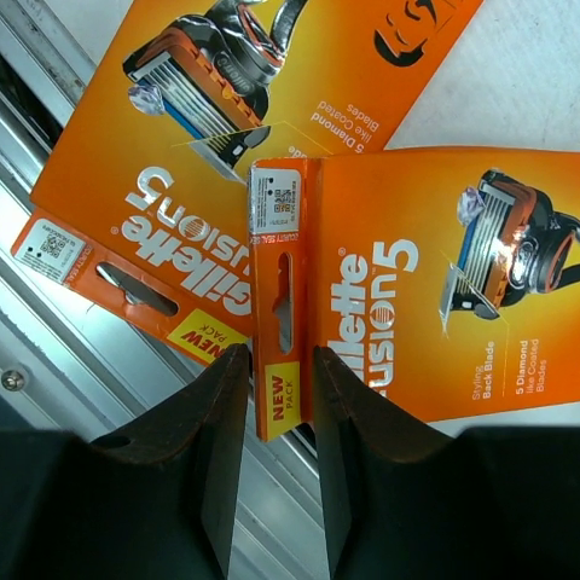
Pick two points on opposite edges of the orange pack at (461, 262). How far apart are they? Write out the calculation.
Real size ≈ 10.0 cm
Endpoints: (453, 149), (473, 415)
Size in the image = √((473 − 453)² + (415 − 149)²) = 267 px
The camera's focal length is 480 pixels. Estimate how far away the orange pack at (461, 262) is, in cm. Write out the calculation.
Depth = focal length × real size / size in the image = 480 × 10.0 / 267 = 18.0 cm
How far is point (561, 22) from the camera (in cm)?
18.9
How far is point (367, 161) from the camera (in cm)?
15.3
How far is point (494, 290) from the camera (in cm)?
17.3
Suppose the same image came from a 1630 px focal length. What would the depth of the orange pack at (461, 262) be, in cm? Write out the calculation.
Depth = focal length × real size / size in the image = 1630 × 10.0 / 267 = 61.0 cm
